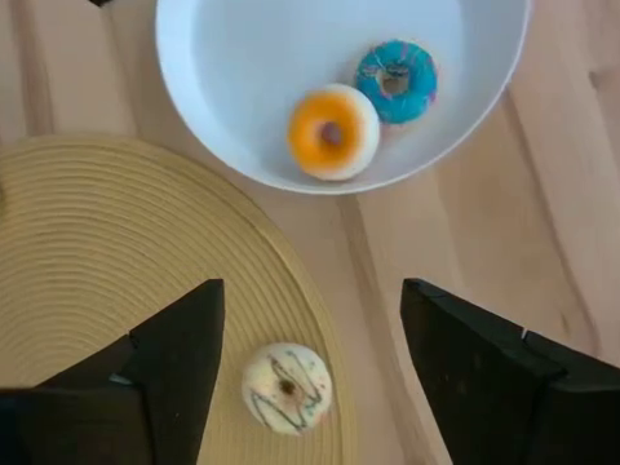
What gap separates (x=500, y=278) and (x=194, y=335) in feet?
0.656

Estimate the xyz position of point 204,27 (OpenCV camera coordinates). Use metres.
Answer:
(-0.063, -0.123, 0.246)

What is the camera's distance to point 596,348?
0.228 meters

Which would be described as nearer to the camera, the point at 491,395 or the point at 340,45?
the point at 491,395

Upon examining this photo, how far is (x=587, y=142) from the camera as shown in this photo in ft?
0.753

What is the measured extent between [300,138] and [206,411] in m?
0.159

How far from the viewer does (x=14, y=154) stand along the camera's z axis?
26.5cm

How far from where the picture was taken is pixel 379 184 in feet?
0.710

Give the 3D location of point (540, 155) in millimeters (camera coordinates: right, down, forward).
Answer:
(123, -41, 232)

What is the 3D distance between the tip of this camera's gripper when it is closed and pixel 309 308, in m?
0.135

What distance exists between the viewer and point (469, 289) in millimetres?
235

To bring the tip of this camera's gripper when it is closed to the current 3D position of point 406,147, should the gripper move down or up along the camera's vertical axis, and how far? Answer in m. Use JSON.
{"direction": "up", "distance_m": 0.063}

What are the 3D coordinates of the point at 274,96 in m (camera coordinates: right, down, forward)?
(-0.021, -0.080, 0.244)

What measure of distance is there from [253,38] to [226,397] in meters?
0.214

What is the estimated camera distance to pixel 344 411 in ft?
0.788

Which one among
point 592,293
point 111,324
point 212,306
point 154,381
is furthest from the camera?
point 111,324

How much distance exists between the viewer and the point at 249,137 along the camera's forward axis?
0.800ft

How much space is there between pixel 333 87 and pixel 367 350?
144 mm

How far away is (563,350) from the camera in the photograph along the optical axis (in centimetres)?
7.1

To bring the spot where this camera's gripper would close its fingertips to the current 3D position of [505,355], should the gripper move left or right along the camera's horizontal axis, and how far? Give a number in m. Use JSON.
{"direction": "right", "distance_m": 0.028}

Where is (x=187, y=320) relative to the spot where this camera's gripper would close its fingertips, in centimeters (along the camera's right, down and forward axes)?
(-2.6, -0.1, -3.2)

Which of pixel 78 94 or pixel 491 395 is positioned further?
pixel 78 94

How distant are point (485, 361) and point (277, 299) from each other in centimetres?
17.8

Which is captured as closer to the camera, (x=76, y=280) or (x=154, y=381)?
(x=154, y=381)

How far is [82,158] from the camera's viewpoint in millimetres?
259

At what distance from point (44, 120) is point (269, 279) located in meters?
0.182

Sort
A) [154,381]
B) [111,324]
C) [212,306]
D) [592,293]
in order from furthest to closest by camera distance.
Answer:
[111,324] > [592,293] > [212,306] > [154,381]
